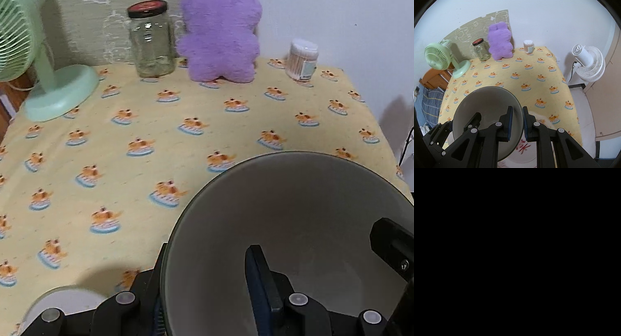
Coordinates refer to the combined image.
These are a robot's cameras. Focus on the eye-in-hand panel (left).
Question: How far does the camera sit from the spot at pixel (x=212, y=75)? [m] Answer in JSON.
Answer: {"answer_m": 0.418}

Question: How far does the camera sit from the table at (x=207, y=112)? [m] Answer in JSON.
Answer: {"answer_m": 0.382}

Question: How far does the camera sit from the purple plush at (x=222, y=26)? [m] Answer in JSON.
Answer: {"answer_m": 0.358}

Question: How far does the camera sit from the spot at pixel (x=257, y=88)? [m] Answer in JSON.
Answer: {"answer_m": 0.421}

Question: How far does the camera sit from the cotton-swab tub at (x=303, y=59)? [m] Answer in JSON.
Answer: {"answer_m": 0.407}

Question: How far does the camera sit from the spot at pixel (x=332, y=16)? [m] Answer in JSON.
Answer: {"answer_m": 0.411}

